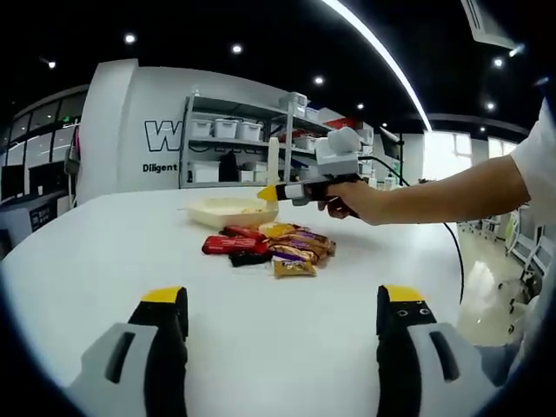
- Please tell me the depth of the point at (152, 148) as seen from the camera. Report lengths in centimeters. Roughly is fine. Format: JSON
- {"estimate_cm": 199}
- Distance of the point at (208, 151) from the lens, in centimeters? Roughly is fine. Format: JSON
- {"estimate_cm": 255}
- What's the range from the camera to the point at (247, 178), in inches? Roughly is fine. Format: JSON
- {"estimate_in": 106}
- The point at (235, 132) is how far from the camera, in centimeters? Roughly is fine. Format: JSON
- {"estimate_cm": 223}
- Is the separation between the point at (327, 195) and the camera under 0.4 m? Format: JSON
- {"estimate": true}
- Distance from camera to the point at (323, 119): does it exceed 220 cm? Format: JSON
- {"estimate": true}
